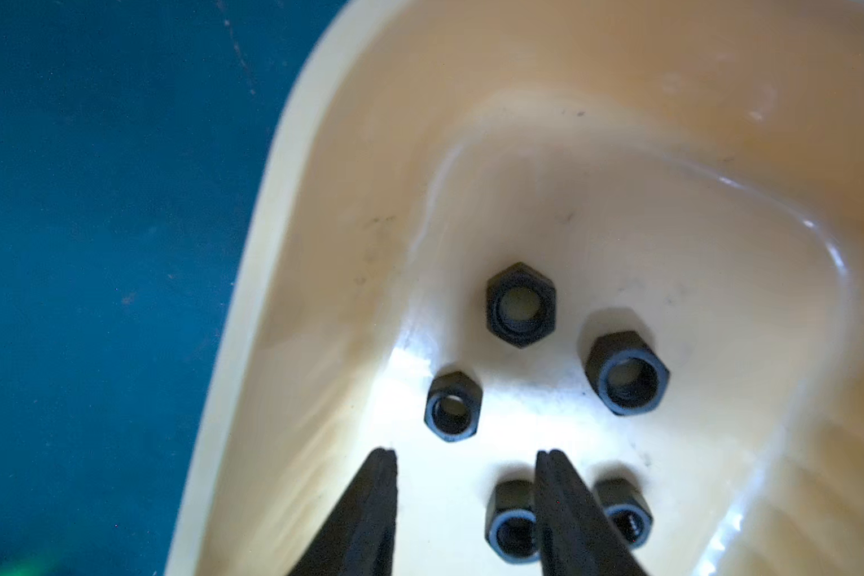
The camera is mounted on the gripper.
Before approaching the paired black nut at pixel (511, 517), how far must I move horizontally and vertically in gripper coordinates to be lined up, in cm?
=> right: 2.0, down: 4.0
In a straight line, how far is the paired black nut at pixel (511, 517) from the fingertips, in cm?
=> 4.7
